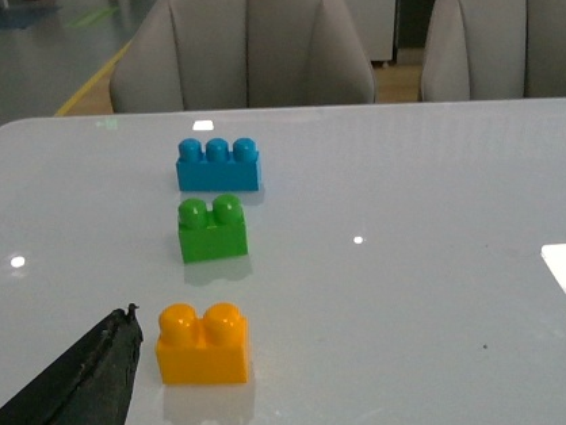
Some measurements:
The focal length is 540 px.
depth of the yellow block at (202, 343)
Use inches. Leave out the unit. 14.8
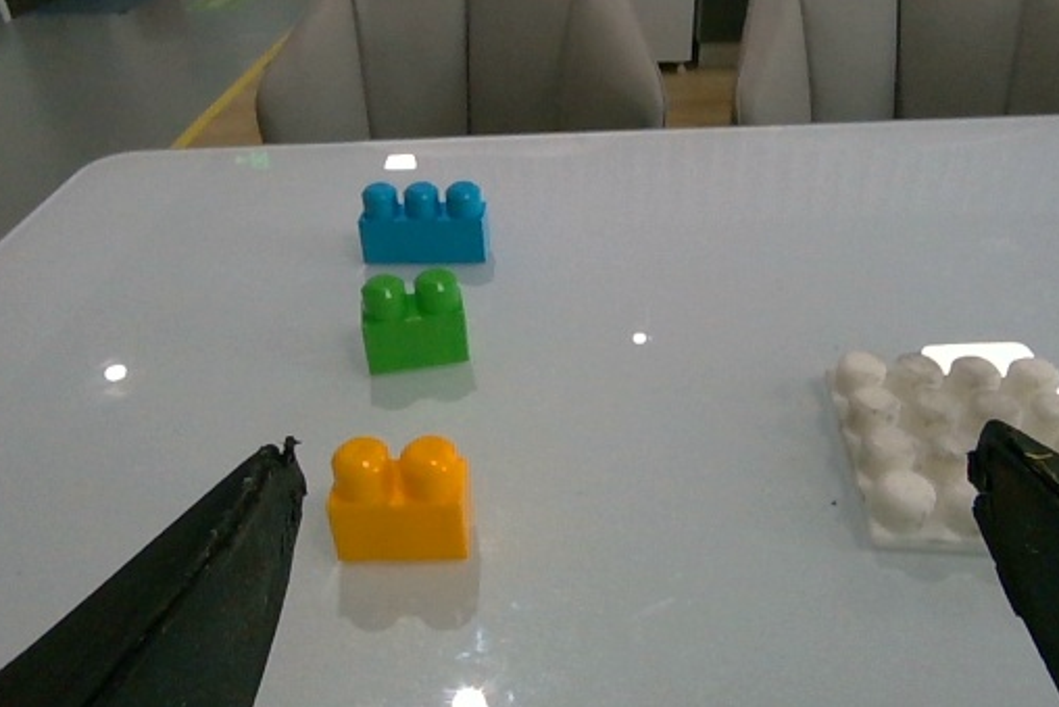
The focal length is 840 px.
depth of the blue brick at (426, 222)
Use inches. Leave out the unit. 24.3
